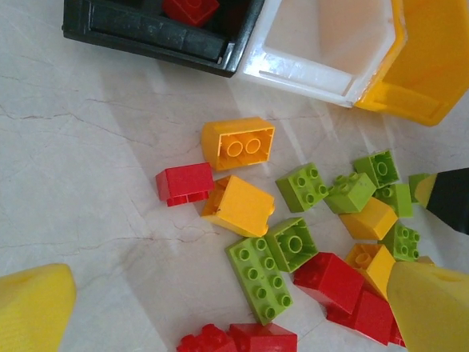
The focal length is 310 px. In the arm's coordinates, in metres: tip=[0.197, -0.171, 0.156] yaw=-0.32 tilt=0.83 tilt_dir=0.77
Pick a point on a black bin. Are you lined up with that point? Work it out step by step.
Black bin: at (153, 36)
Spot straight below the gripper: (137, 259)
Offset right in the picture ≈ -0.007 m, ignoring height (the point only appears right of the landing spot because of the viewpoint)
Offset up in the picture ≈ 0.146 m
Picture right, in the arm's axes = (cos(yaw), sin(yaw)) = (cos(-0.32), sin(-0.32)) = (0.949, -0.315)
Picture up, in the arm's axes = (-sin(yaw), cos(yaw)) = (0.315, 0.949)
Move = offset right * picture right + offset up * picture up = -0.007 * (0.949, -0.315) + 0.146 * (0.315, 0.949) = (0.039, 0.141) m
Goal = tip + move = (0.197, -0.171) + (0.039, 0.141) = (0.236, -0.030) m
Length of the move = sqrt(0.039^2 + 0.141^2) = 0.146 m
Lined up (within 0.02 m)? 0.146 >= 0.02, so no
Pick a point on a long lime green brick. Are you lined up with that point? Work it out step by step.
Long lime green brick: at (260, 278)
Spot straight below the gripper: (137, 259)
Offset right in the picture ≈ 0.090 m
Offset up in the picture ≈ -0.015 m
Picture right, in the arm's axes = (cos(yaw), sin(yaw)) = (cos(-0.32), sin(-0.32)) = (0.949, -0.315)
Picture up, in the arm's axes = (-sin(yaw), cos(yaw)) = (0.315, 0.949)
Move = offset right * picture right + offset up * picture up = 0.090 * (0.949, -0.315) + (-0.015) * (0.315, 0.949) = (0.081, -0.043) m
Goal = tip + move = (0.197, -0.171) + (0.081, -0.043) = (0.278, -0.214) m
Length of the move = sqrt(0.081^2 + (-0.043)^2) = 0.092 m
Lined up (within 0.02 m)? 0.092 >= 0.02, so no
